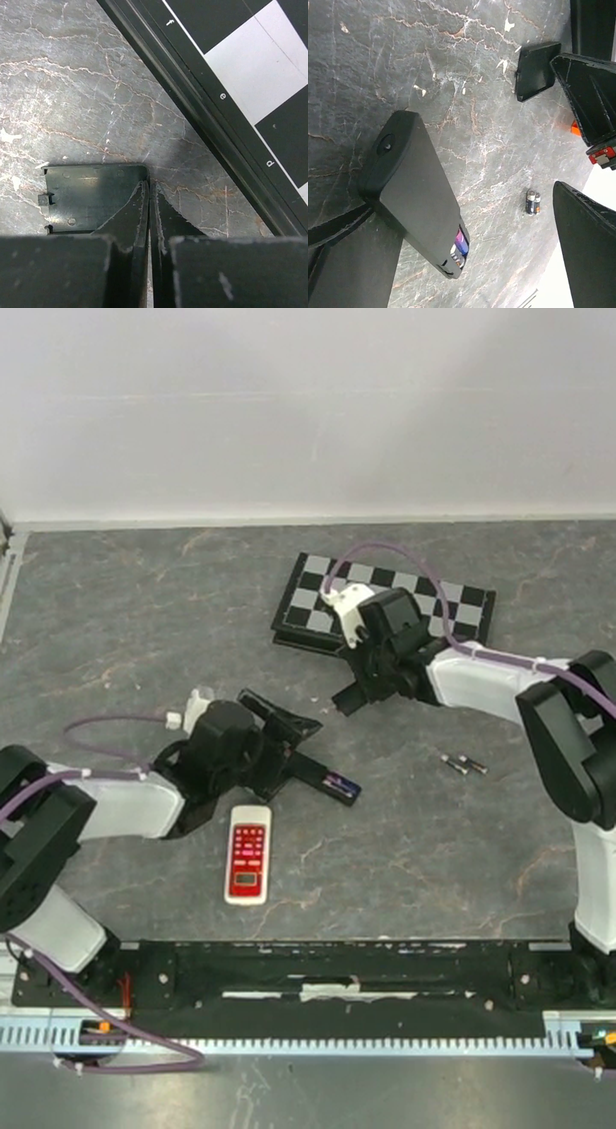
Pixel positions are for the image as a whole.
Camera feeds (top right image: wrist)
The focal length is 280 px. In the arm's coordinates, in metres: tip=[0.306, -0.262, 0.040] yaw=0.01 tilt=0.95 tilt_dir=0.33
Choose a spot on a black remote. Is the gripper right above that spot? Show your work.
Black remote: at (412, 186)
Going straight down, the gripper lands at: (434, 166)
Gap right in the image ≈ -0.039 m
Gap up in the image ≈ 0.029 m, after correcting for the viewing angle (in raw pixels, the point is below the landing spot)
Image right, in the arm's axes = (cos(yaw), sin(yaw)) = (cos(0.01), sin(0.01)) = (1.000, 0.010)
Image up, in the arm's axes = (-sin(yaw), cos(yaw)) = (-0.010, 1.000)
Move = gap right × image right + gap up × image up = -0.039 × (1.000, 0.010) + 0.029 × (-0.010, 1.000) = (-0.039, 0.029) m
Goal = tip + move = (0.306, -0.262) + (-0.039, 0.029) = (0.267, -0.233) m
Length of the move = √((-0.039)² + 0.029²) = 0.049 m
Lined up (within 0.02 m)? 0.049 ≥ 0.02, so no
